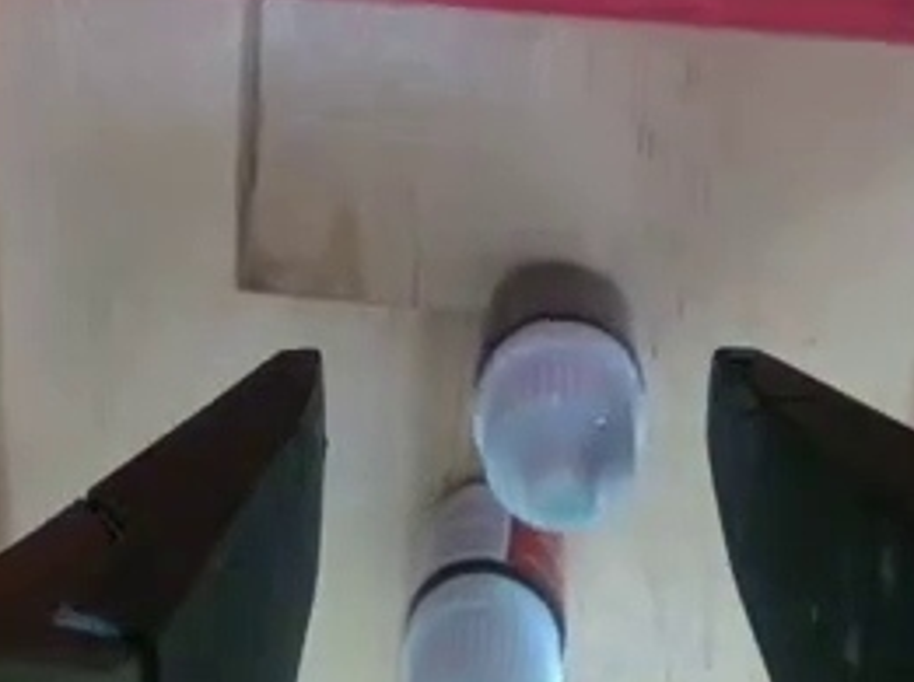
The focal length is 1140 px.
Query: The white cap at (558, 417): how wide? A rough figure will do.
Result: Just about 17 mm.
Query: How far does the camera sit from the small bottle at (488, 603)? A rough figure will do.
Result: I'd estimate 123 mm.
